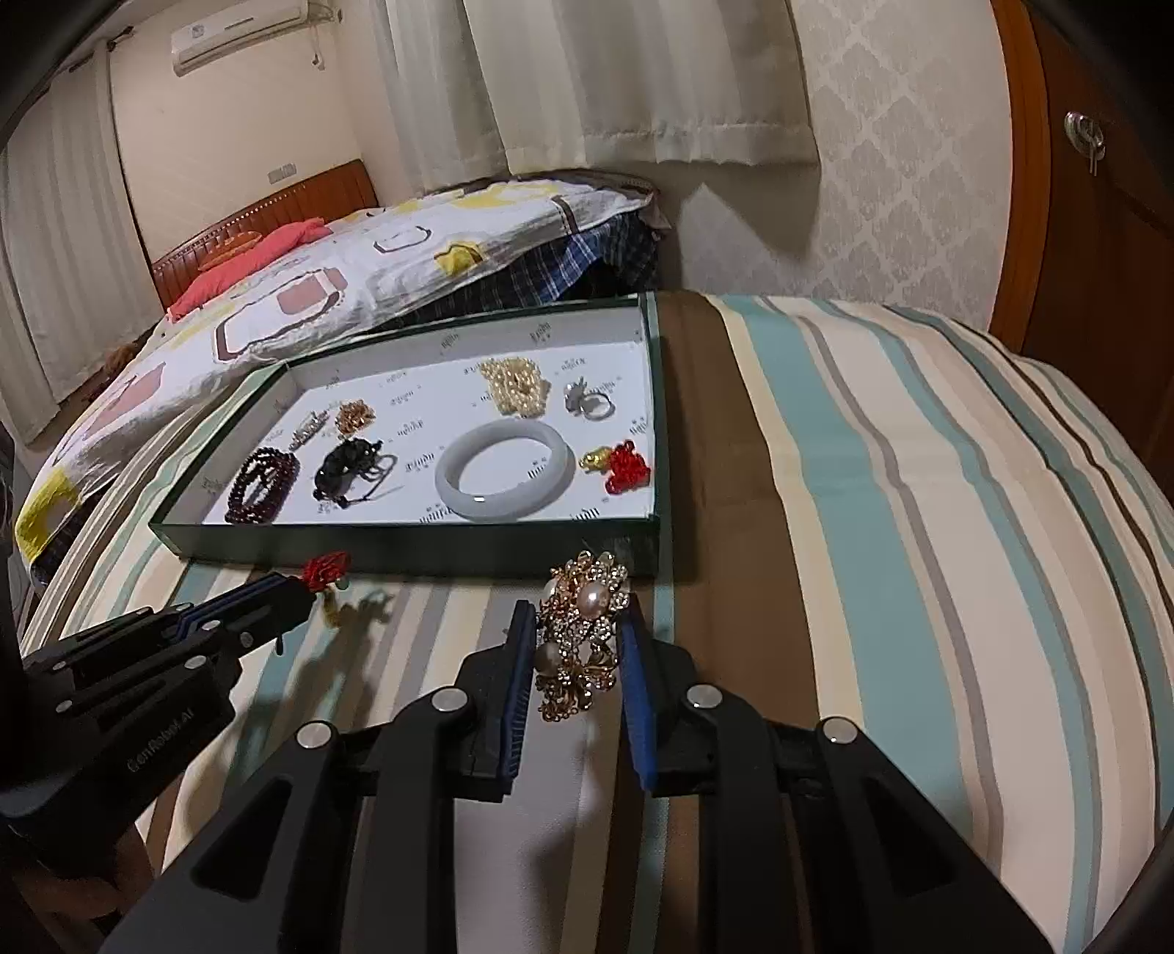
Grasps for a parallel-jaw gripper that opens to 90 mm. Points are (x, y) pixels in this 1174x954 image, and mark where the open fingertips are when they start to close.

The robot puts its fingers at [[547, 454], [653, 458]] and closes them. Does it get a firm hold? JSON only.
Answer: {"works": false, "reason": "finger_hits_object"}

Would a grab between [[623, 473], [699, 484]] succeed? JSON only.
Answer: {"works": true}

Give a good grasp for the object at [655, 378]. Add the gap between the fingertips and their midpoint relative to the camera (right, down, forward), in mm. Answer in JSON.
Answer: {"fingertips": [[631, 464], [690, 462]], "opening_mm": 28, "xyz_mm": [41, -19, 208]}

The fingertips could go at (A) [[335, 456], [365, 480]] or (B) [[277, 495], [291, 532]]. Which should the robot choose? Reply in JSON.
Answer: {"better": "A", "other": "misses"}

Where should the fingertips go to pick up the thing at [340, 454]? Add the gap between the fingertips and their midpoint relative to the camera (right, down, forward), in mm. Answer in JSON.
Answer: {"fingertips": [[296, 518], [396, 427]], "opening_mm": 89, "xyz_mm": [-140, -20, 253]}

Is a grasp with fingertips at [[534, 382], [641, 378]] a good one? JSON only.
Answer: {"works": false, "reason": "finger_hits_object"}

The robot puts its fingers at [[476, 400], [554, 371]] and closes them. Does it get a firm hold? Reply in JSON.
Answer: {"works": true}

